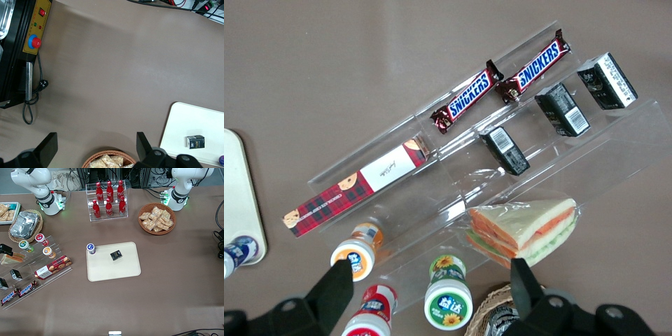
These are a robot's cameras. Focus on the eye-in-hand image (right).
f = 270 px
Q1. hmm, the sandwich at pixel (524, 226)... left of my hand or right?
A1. Right.

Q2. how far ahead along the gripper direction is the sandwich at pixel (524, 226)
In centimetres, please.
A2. 12.6 cm.

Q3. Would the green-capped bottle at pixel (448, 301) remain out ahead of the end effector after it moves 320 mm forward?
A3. No.

